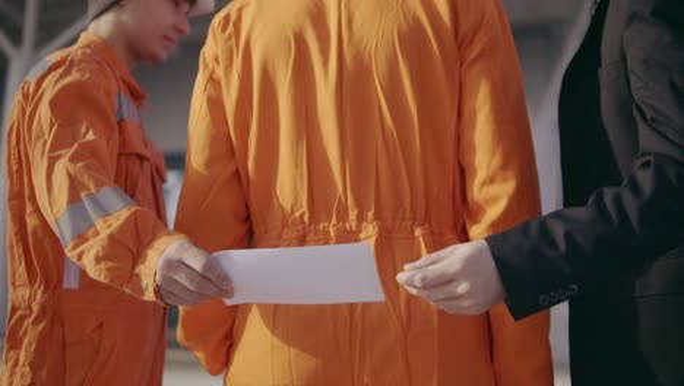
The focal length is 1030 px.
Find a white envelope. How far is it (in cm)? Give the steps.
Location: (303, 275)
Edge pixels: (221, 266), (377, 275)
Apparent size = sqrt((377 - 221)^2 + (275 - 266)^2) = 156 px
Actual size ≈ 19.0 cm
Distance = focal length * actual size / apparent size = 1030 * 19.0 / 156 = 125.4 cm
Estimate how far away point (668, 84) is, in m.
1.20
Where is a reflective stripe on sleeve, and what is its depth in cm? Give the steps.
Location: (91, 212)
Edge pixels: (57, 231), (123, 192)
Apparent size = sqrt((123 - 57)^2 + (231 - 192)^2) = 77 px
Actual size ≈ 10.6 cm
Distance = focal length * actual size / apparent size = 1030 * 10.6 / 77 = 141.8 cm
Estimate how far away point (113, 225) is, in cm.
136.5
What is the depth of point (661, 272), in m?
1.26
